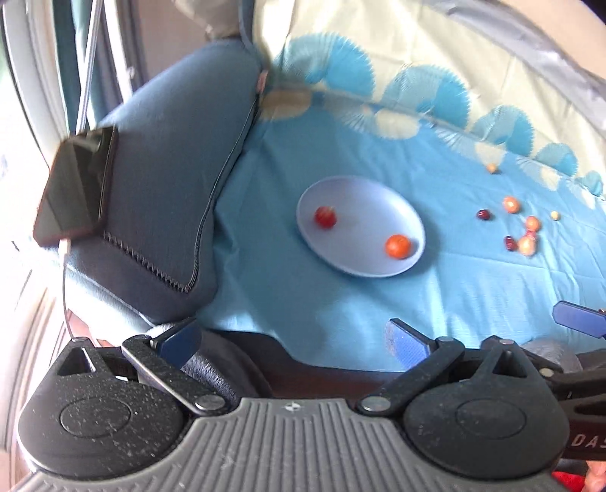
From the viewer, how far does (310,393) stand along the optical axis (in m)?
0.293

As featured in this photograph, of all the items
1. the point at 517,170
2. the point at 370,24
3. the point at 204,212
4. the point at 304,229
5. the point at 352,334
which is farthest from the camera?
the point at 517,170

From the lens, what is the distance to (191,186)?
0.321 metres

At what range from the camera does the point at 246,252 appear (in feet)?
1.217

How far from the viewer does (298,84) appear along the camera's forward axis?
63.0 centimetres

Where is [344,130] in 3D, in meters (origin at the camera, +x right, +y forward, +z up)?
(0.114, 0.607, 0.285)

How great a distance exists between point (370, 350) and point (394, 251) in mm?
147

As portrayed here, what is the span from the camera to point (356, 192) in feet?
1.511

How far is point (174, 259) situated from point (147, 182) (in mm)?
85

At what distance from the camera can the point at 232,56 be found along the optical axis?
0.507 meters

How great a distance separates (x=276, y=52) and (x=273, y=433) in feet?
2.447

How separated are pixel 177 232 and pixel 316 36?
0.593 m

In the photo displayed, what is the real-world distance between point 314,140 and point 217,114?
232 mm

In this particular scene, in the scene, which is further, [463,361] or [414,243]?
[414,243]

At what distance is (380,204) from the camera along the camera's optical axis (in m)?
0.453

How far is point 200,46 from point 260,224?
0.773 meters

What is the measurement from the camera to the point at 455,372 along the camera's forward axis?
0.081 meters

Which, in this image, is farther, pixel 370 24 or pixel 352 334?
pixel 370 24

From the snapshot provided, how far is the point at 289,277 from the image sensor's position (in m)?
0.362

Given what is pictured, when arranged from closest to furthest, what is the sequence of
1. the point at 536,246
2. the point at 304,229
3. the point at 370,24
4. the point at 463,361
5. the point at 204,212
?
the point at 463,361 < the point at 204,212 < the point at 304,229 < the point at 536,246 < the point at 370,24

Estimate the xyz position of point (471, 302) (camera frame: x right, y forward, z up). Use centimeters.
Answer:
(26.6, 36.1, -7.6)

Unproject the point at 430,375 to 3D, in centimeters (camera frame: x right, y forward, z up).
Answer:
(4.0, 7.1, -3.6)

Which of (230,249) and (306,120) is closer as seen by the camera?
(230,249)
